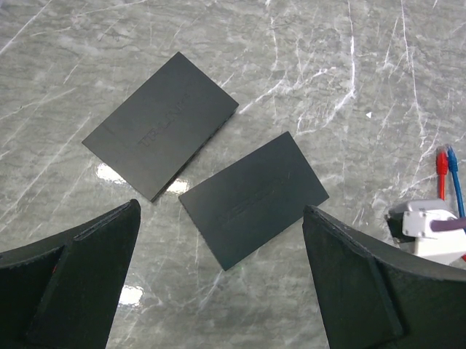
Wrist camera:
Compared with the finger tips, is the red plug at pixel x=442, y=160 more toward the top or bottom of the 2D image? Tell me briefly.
The red plug at pixel x=442, y=160 is nearer the top of the 2D image than the finger tips.
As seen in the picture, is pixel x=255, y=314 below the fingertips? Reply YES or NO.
YES.
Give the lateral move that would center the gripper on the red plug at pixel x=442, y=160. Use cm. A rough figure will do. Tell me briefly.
Probably 32 centimeters to the right.
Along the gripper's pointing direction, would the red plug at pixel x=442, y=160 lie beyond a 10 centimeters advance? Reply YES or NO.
YES.
